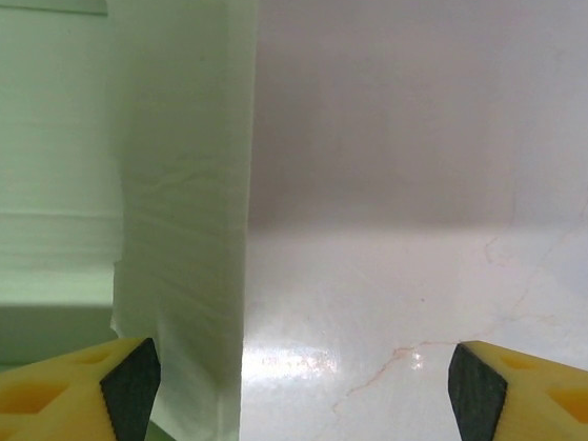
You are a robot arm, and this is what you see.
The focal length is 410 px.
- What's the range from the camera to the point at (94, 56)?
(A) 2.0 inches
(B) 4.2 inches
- (B)
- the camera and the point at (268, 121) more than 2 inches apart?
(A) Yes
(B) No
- (A)
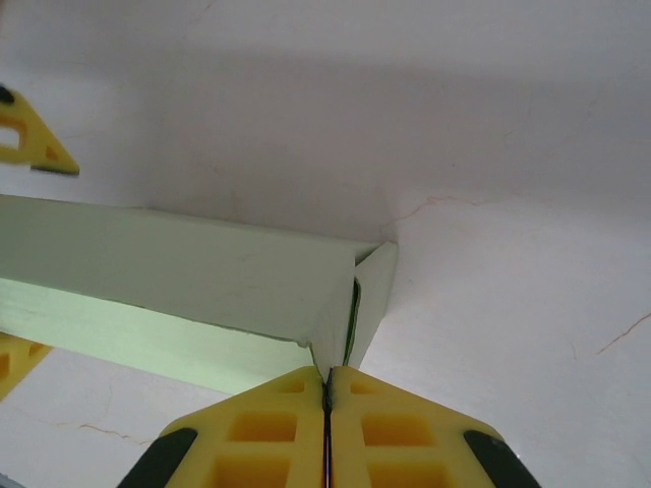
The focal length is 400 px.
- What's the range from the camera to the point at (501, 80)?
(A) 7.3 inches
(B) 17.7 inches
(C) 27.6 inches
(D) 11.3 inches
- (A)
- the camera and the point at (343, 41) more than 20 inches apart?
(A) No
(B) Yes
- (A)
